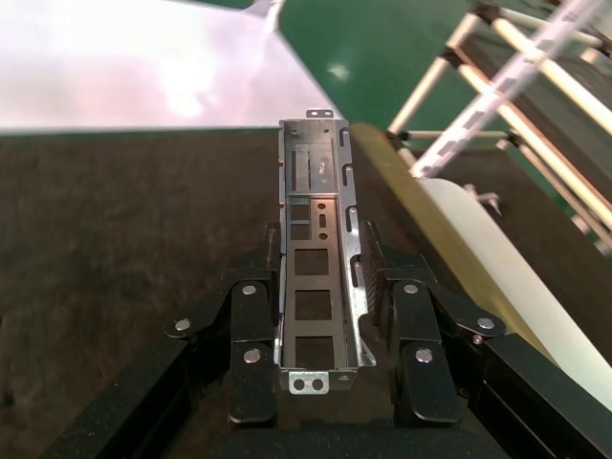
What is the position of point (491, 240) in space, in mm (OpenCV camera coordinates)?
(212, 13, 480)

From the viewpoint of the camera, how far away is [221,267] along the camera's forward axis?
0.266m

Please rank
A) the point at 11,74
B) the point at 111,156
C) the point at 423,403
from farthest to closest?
the point at 11,74 → the point at 111,156 → the point at 423,403

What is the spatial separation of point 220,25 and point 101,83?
0.272 meters

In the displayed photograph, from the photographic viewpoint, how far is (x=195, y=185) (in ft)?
0.989

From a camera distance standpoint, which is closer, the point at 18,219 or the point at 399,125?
the point at 18,219

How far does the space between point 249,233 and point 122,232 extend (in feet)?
0.272

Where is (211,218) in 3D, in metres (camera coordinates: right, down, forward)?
(-0.065, -0.008, 0.288)

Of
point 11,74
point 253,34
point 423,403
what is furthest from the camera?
point 253,34

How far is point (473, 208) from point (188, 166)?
354 millimetres

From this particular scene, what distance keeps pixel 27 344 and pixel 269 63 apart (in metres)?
0.591

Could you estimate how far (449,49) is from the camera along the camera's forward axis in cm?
100.6

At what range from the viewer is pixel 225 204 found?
301 millimetres

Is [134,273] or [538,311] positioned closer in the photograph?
[134,273]

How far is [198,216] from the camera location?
285 millimetres

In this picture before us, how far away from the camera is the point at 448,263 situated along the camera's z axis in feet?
1.179

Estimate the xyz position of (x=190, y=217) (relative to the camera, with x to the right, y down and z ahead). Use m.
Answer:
(-0.078, -0.008, 0.282)

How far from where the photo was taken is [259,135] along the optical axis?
0.370 m

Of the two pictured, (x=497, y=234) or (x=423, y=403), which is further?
(x=497, y=234)

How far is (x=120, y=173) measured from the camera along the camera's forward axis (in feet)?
0.918

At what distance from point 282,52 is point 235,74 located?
0.450 feet

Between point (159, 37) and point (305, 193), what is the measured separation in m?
0.517

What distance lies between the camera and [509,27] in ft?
2.954
